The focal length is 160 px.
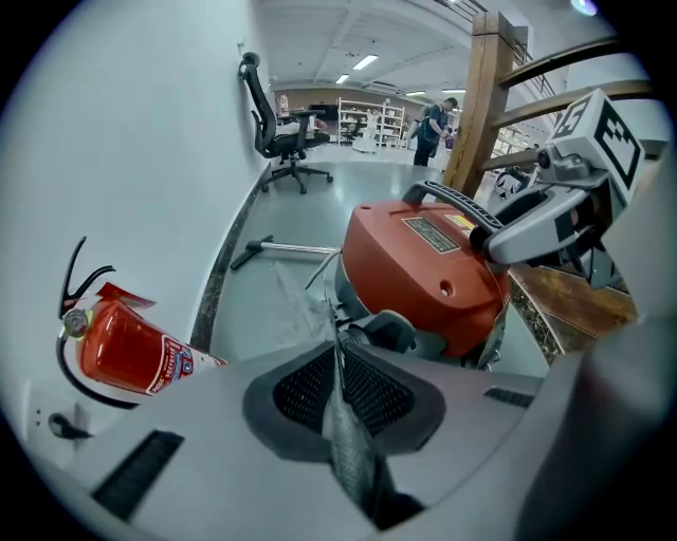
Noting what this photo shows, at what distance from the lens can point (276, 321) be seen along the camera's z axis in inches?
20.74

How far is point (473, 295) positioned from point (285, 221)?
1.039m

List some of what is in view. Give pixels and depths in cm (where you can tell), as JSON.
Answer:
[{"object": "red vacuum cleaner", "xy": [422, 279], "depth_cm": 10.5}, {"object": "thin greyish sheet", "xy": [344, 428]}, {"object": "wall", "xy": [138, 159]}, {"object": "floor", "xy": [264, 305], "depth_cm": 56.5}]

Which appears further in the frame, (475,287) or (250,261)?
(250,261)

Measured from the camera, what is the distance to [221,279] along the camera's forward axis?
60.4 cm

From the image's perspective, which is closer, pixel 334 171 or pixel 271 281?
pixel 271 281

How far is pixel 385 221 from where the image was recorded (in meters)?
0.156

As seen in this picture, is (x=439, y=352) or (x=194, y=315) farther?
(x=194, y=315)

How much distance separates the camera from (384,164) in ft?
7.456

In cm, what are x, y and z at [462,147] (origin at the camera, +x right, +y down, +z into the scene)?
(62.8, -61.8, 56.7)

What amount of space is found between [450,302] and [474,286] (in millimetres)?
36

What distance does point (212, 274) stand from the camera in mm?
543

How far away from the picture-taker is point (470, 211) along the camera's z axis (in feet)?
0.398

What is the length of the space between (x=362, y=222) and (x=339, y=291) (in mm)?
105

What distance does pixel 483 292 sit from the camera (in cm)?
10.5

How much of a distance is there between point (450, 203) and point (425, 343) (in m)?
0.141

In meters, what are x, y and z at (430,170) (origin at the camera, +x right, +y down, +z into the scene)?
(1.632, -1.765, 2.367)

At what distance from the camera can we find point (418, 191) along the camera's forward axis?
180mm
